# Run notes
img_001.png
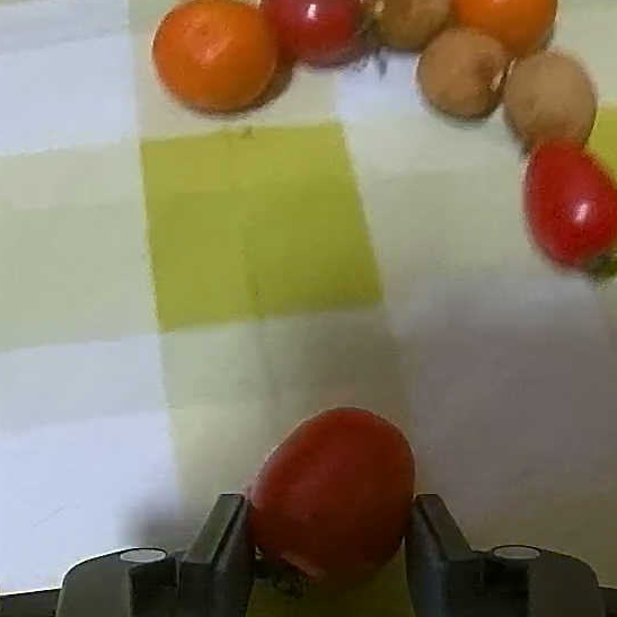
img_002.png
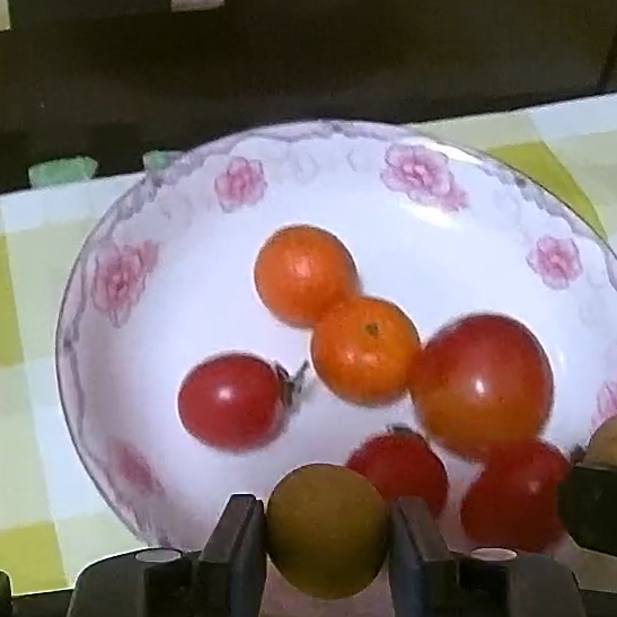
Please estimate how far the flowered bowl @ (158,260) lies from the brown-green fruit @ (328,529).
14.6 cm

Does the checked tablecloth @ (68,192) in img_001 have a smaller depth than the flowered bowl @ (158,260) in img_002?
yes

